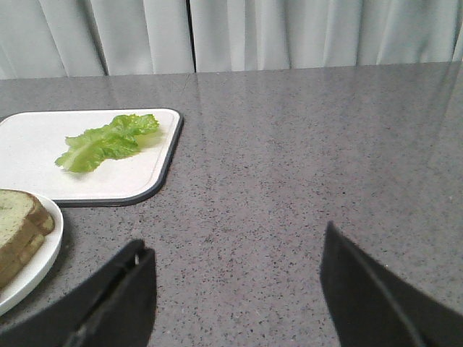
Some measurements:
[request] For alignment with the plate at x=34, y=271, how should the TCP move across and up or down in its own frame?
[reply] Aligning the claw with the plate at x=34, y=271 in the end effector's frame takes 7.1 in to the left and 5.2 in down.
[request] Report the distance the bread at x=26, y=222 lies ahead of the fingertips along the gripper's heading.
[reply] About 8.3 in along the axis.
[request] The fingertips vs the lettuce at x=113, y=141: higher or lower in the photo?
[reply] The fingertips are lower in the photo.
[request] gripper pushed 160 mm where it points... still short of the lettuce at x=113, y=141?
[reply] yes
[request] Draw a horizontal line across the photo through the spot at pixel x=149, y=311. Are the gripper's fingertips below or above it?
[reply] The gripper's fingertips appear above the spot at pixel x=149, y=311 in the photo.
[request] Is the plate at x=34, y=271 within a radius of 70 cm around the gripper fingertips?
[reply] yes
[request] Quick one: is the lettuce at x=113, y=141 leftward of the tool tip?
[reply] yes
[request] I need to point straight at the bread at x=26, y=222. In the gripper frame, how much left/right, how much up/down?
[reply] In the gripper frame, pointing the fingers straight at the bread at x=26, y=222 calls for a shift of 8.0 in to the left and 4.1 in down.
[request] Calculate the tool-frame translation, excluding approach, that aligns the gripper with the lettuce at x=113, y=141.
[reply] Move 6.6 in to the left and 2.9 in down.
